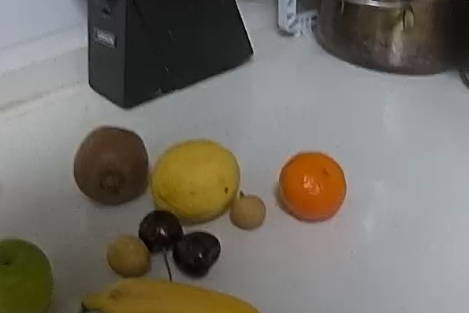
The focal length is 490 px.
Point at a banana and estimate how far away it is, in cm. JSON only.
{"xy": [150, 306], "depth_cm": 25.1}
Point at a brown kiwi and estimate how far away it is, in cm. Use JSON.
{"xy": [111, 160], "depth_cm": 33.2}
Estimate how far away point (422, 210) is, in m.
0.34
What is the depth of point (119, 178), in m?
0.33
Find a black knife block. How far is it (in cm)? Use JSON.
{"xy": [169, 28], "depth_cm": 45.4}
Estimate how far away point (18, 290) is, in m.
0.24
